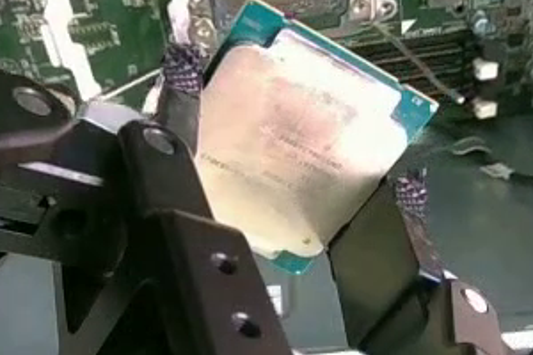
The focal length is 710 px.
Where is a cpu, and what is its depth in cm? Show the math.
Position in the image: (288, 149)
Edges: (202, 91), (372, 191)
Size in pixels = √((372 − 202)² + (191 − 91)²) = 197 px
True size ≈ 4.2 cm
Distance from the camera = focal length × true size ÷ size in pixels = 710 × 4.2 ÷ 197 = 15.1 cm
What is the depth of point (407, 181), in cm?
15.1
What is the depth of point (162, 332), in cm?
8.2
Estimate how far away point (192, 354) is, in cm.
7.3
